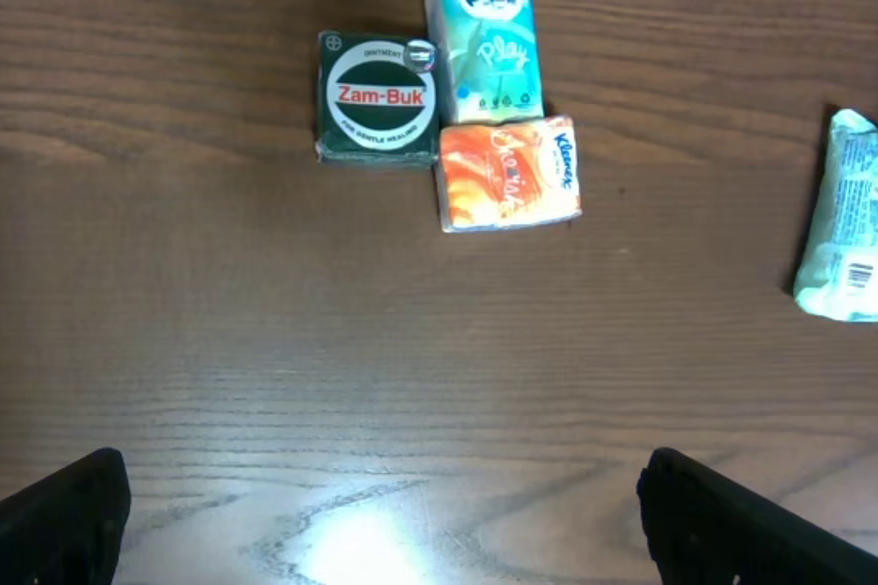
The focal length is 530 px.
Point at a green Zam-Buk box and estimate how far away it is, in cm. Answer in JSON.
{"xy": [379, 116], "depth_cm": 27.0}
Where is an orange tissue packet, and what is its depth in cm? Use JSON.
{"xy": [509, 169], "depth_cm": 27.3}
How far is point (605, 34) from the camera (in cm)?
30.9
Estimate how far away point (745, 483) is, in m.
0.328
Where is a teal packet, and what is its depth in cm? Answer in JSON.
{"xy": [480, 30], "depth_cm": 26.7}
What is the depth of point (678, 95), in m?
0.316
